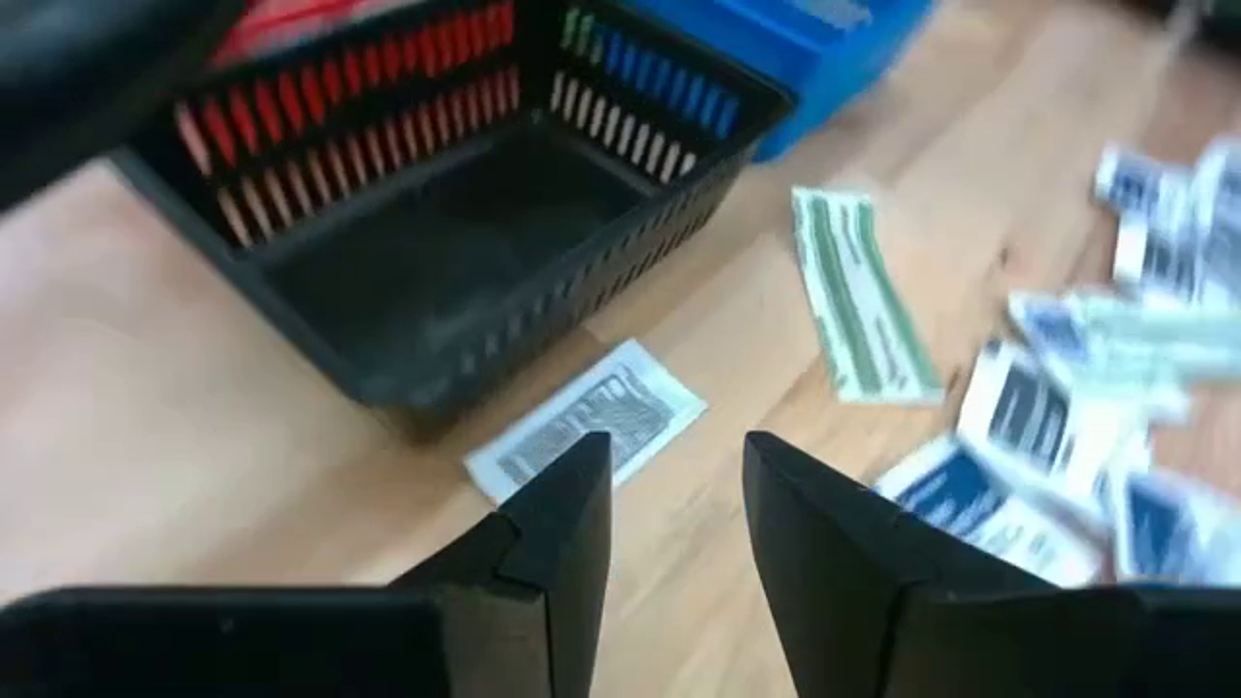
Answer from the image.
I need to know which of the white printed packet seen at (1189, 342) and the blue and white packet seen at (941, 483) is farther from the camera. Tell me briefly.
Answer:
The white printed packet is more distant.
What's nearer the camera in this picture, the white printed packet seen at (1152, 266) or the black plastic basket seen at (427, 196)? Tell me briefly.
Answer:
The black plastic basket, it seems.
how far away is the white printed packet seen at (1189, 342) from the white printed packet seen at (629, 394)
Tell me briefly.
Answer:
About 20.9 cm, straight-line.
